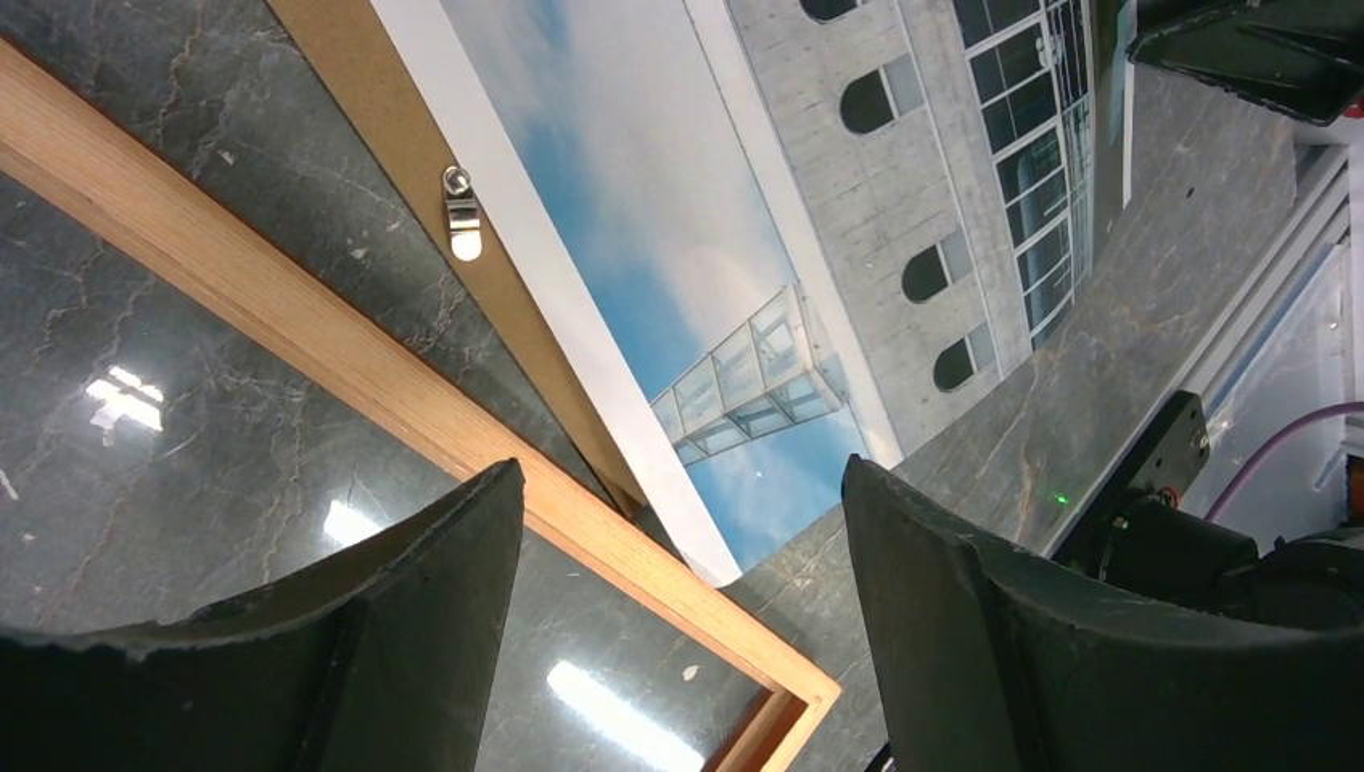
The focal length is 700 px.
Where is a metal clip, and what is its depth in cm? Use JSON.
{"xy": [462, 205], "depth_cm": 17.9}
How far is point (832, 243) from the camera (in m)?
0.246
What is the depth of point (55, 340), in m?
0.146
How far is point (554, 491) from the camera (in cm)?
19.6
